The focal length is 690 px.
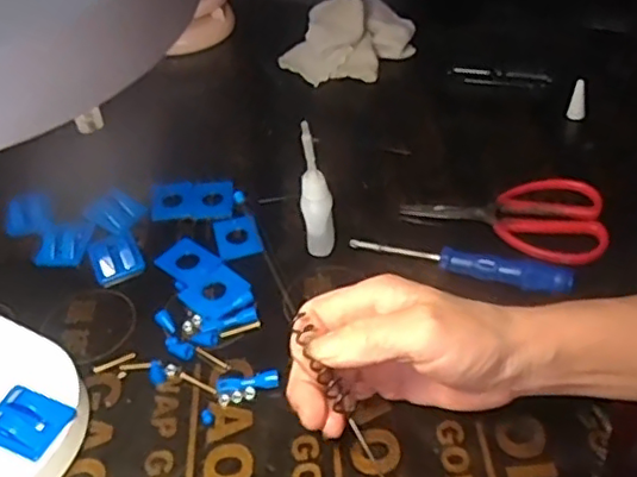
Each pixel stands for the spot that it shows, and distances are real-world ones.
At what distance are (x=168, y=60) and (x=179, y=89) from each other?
0.058m

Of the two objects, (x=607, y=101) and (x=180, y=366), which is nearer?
(x=180, y=366)

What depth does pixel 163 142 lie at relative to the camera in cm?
61.7

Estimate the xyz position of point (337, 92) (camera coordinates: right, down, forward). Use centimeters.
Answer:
(1.8, -14.1, 65.4)

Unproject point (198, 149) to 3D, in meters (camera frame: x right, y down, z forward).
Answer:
(-0.106, -0.079, 0.604)

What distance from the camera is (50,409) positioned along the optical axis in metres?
0.388

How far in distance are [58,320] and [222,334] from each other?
0.387ft

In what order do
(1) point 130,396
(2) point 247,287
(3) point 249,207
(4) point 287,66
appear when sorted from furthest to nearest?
(4) point 287,66 → (3) point 249,207 → (2) point 247,287 → (1) point 130,396

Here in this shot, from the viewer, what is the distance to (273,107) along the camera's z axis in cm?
63.1

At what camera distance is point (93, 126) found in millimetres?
632

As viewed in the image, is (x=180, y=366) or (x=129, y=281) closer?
(x=180, y=366)

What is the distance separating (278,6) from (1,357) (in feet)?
1.707

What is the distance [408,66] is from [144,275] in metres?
0.348

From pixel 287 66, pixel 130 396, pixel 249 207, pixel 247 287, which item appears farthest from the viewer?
pixel 287 66

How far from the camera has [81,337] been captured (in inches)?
18.23

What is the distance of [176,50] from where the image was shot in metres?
0.729

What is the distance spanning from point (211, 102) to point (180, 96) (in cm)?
3.6

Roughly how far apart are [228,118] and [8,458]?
1.166 feet

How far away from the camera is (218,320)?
45.7 centimetres

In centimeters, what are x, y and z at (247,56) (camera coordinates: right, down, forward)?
(-7.5, -19.2, 71.5)

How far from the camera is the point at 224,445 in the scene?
397 mm

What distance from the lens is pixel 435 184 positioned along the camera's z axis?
551 mm
